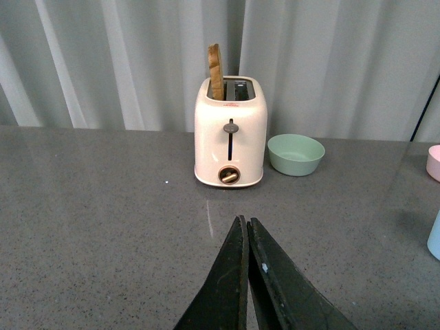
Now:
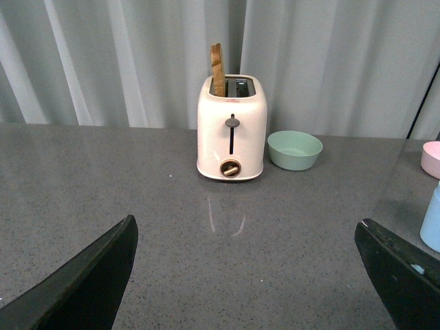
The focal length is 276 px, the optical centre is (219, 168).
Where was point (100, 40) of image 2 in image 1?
[93, 40]
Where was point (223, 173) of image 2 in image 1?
[222, 180]
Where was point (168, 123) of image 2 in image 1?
[165, 125]
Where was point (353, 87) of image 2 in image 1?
[356, 89]
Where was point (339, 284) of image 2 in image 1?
[344, 300]
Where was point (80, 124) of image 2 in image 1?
[74, 126]
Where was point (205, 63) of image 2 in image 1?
[203, 64]
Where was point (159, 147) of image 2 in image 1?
[156, 151]
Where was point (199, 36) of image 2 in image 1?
[196, 36]
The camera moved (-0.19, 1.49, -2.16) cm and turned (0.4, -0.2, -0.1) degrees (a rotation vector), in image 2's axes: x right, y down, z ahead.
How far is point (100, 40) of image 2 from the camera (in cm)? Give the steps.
Match in image 1: (93, 40)
Lens distortion: small
Corrected for the turn = (93, 40) rotated by (-0.4, 0.2, 0.1) degrees = (95, 42)
Shift in x = 95 - 100 = -5 px, too small to triangulate
Depth by eye ≈ 67.4 cm
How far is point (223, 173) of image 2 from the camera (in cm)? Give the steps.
Match in image 1: (222, 180)
Lens distortion: small
Corrected for the turn = (222, 180) rotated by (-0.4, 0.2, 0.1) degrees = (223, 182)
Shift in y = 182 - 173 = 9 px, too small to triangulate
Depth by eye ≈ 51.7 cm
